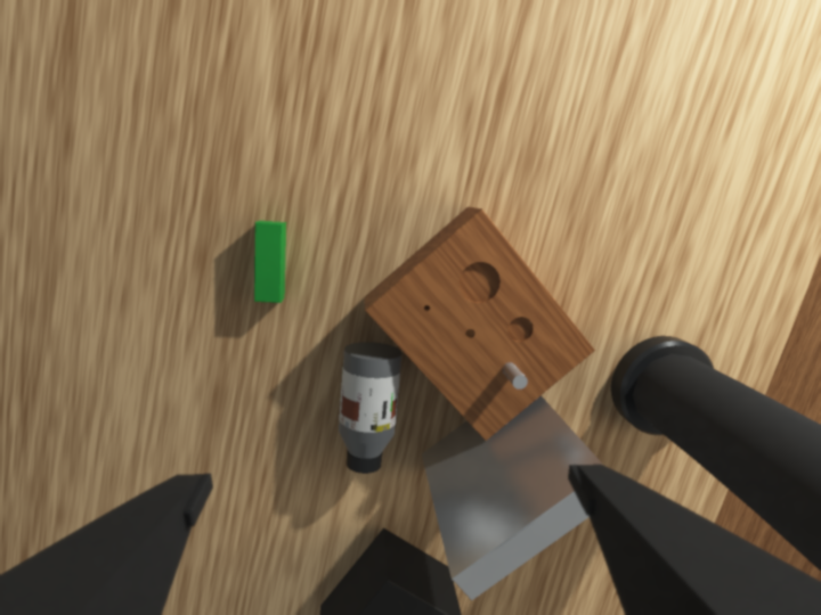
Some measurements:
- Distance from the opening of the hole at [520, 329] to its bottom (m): 0.004
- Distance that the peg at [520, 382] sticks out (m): 0.028
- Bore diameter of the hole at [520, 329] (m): 0.020
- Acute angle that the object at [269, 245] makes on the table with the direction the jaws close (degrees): 85
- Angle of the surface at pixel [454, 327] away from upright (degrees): 90
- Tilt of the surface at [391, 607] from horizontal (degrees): 0
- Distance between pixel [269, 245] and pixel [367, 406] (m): 0.144
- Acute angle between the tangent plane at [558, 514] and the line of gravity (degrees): 89
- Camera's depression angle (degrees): 76
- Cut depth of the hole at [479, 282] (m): 0.005
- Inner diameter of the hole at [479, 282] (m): 0.031
